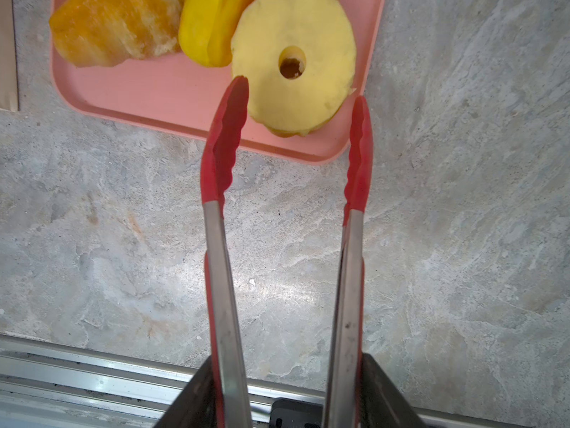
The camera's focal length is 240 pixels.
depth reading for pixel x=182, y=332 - 248 mm.
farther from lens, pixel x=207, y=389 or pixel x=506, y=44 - Pixel x=506, y=44.
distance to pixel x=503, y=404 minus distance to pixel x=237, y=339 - 152 mm.
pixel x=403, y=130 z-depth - 221 mm.
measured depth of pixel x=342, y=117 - 219 mm.
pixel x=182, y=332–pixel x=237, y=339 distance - 200 mm.
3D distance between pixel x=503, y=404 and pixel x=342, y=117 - 324 mm.
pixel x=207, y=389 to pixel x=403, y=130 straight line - 232 mm.
